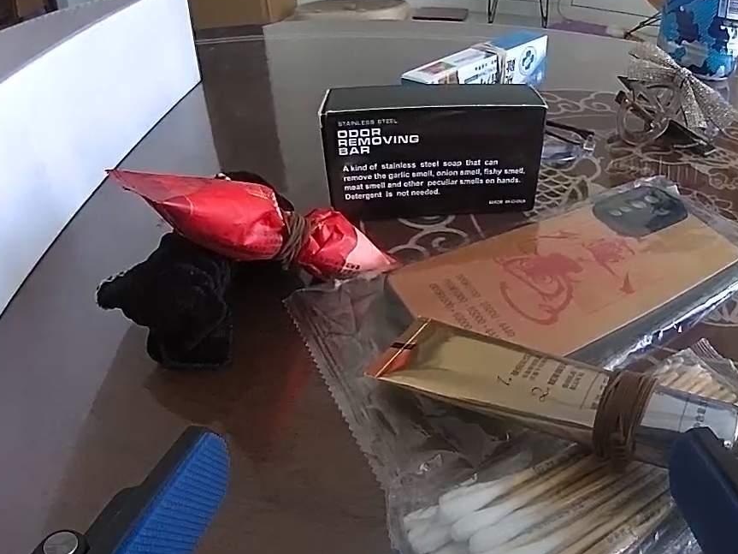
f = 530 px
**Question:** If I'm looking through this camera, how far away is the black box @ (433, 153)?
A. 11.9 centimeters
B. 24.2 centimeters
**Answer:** B

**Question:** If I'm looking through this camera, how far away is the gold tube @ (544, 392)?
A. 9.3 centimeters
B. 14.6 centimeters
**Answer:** B

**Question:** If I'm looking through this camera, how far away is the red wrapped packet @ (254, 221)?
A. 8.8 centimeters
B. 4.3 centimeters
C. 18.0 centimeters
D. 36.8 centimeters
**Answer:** C

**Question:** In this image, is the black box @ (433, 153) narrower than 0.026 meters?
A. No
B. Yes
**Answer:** A

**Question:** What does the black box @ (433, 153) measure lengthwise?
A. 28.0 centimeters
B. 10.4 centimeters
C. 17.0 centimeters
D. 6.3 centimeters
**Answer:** B

